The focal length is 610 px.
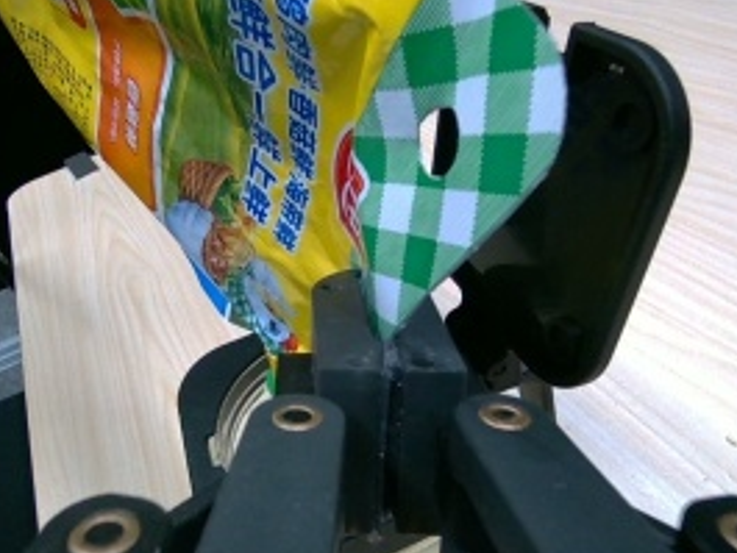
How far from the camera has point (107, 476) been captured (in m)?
0.248

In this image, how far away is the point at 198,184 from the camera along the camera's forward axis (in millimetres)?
150

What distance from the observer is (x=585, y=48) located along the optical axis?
0.366 ft

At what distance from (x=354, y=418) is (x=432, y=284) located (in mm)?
21

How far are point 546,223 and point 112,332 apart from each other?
10.38 inches

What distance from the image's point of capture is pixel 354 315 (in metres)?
0.094

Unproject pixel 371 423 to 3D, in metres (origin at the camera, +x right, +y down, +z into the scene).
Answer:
(0.000, 0.020, 0.083)

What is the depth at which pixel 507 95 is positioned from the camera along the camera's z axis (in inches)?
2.67

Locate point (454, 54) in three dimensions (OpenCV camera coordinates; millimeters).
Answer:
(10, -25, 70)

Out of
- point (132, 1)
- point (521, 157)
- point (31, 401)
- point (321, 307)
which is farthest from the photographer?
point (31, 401)

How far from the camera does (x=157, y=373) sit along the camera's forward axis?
0.291 metres

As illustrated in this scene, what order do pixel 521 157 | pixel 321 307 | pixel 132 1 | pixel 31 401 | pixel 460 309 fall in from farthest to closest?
pixel 31 401 > pixel 460 309 > pixel 132 1 > pixel 321 307 > pixel 521 157

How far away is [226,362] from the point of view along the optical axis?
17.4cm

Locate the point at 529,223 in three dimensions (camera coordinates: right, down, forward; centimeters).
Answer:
(3.5, -1.2, 13.7)

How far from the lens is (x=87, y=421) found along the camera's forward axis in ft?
0.901

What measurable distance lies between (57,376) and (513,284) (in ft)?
0.837

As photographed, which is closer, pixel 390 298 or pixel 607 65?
pixel 390 298

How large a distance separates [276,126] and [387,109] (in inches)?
1.14

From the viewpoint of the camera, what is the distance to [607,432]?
0.232 m

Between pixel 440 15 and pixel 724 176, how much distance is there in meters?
0.324

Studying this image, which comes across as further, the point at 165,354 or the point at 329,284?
the point at 165,354
